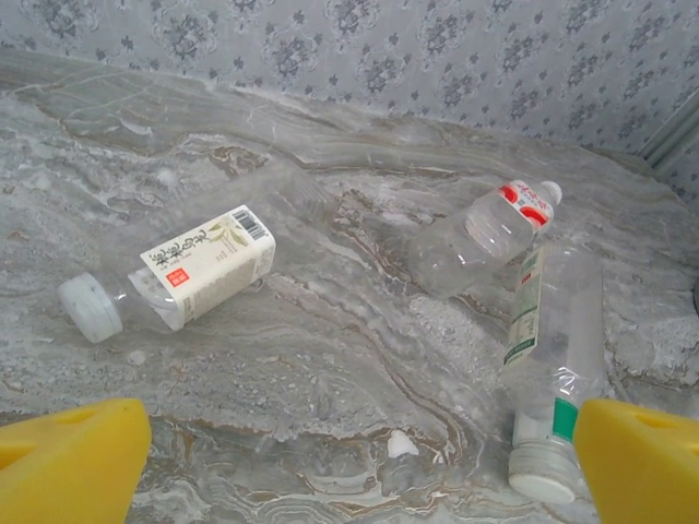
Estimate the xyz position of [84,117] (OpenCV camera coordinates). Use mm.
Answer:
(-245, -132, 385)

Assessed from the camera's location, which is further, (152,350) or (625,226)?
(625,226)

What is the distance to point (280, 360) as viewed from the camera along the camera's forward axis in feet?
0.969

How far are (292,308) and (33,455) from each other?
0.851ft

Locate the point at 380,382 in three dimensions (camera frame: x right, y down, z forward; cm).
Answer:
(1.9, 8.6, 30.8)

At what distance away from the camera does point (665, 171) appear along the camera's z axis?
0.748 m

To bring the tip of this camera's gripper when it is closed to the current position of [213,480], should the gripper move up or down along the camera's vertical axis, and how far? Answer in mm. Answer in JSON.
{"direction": "down", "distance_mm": 87}

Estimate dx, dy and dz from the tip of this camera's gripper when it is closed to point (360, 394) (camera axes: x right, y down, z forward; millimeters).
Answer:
(3, 57, 204)

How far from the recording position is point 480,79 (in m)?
0.578

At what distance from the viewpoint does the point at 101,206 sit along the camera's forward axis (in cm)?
33.0

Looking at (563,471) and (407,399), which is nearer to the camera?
(563,471)

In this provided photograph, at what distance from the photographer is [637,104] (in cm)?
67.4

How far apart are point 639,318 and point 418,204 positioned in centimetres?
26.1

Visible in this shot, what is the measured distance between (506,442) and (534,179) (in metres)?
0.374

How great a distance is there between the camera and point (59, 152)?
35.1 centimetres

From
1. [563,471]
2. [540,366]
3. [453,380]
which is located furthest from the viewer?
[453,380]

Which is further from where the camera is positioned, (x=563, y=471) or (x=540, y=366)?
(x=540, y=366)

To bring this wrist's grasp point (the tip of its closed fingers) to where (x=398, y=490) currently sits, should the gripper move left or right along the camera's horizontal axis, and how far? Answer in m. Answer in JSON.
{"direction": "right", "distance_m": 0.026}

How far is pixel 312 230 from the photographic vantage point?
0.382m

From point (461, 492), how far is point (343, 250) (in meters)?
0.206

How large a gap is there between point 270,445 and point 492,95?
54.7 centimetres

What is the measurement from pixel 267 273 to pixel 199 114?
210 mm

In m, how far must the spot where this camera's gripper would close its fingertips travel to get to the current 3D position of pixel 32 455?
0.058

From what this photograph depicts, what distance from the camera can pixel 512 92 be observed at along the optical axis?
1.993 ft

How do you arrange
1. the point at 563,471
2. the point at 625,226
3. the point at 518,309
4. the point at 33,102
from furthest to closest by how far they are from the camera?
the point at 625,226 > the point at 33,102 > the point at 518,309 > the point at 563,471

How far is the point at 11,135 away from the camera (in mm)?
347

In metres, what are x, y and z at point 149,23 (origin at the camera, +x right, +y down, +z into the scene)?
(-0.215, -0.250, 0.443)
